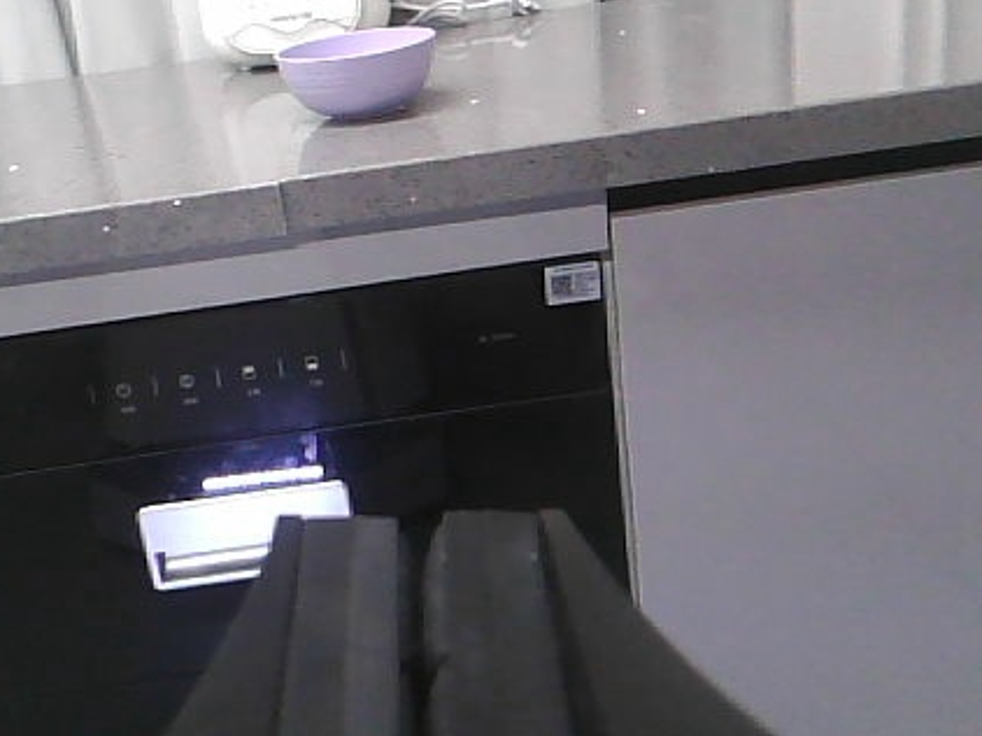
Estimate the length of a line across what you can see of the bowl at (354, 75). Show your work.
Physical span ≈ 11.4 cm
Edges: (292, 88), (432, 60)
Span in pixels = √((432 − 292)² + (88 − 60)²) = 143 px
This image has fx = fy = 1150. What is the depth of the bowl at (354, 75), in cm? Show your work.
Distance from the camera = focal length × physical span / span in pixels = 1150 × 11.4 / 143 = 91.7 cm
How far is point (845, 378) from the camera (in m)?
0.872
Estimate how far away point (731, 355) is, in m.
0.862
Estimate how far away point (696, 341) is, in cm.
85.7
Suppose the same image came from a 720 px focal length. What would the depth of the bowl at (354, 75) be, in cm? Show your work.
Distance from the camera = focal length × physical span / span in pixels = 720 × 11.4 / 143 = 57.4 cm
